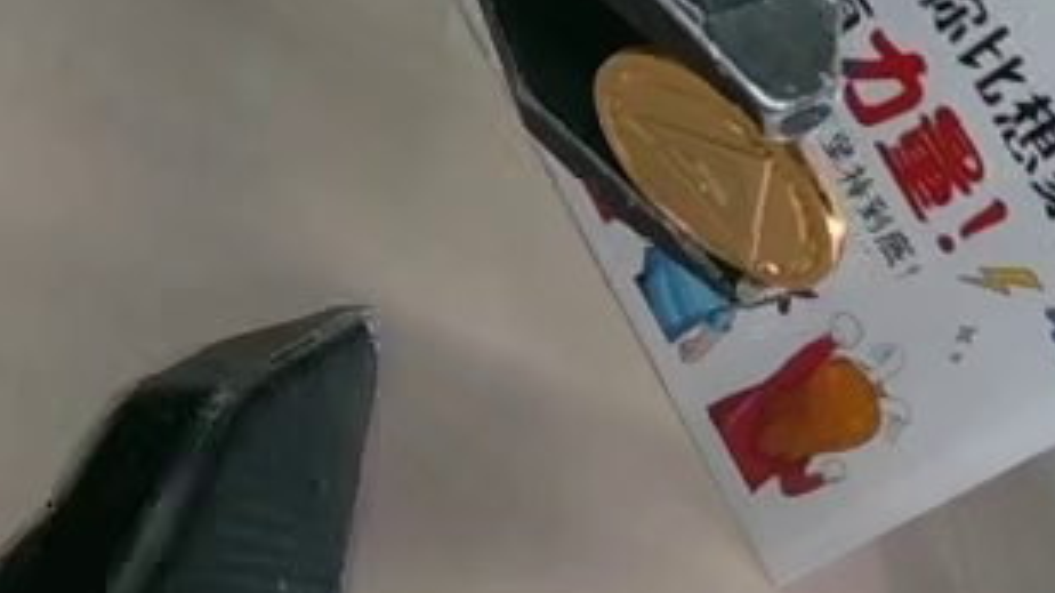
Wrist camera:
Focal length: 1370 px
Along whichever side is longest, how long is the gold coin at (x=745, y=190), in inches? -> 0.9 inches
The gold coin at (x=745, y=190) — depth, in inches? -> 4.1 inches
